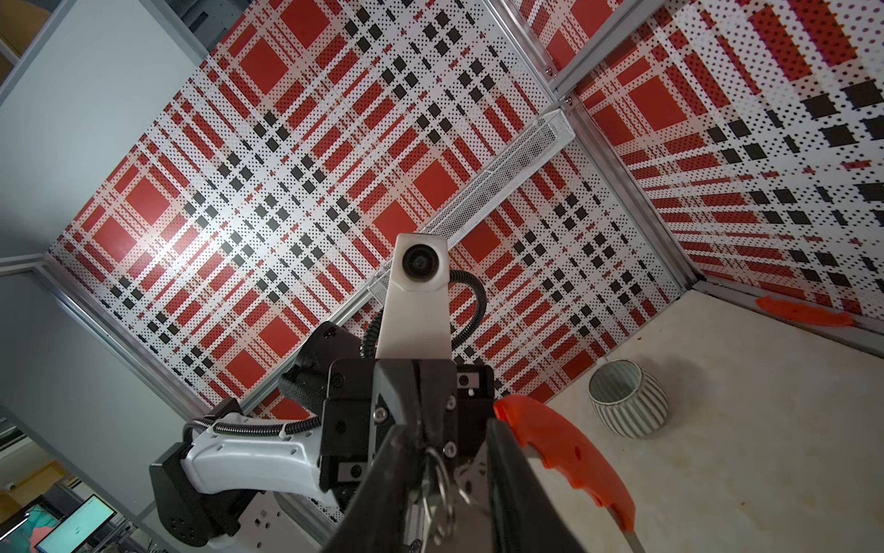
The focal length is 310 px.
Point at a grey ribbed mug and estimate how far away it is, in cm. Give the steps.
Position in the image: (631, 404)
Opposite edges: (600, 417), (655, 379)
Size in the image = √((655 - 600)² + (417 - 379)²) = 67 px
True size ≈ 9.5 cm
Distance = focal length × true size / size in the image = 310 × 9.5 / 67 = 44.0 cm
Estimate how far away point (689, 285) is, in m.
0.657
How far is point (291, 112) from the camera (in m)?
0.620
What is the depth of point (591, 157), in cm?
62.7
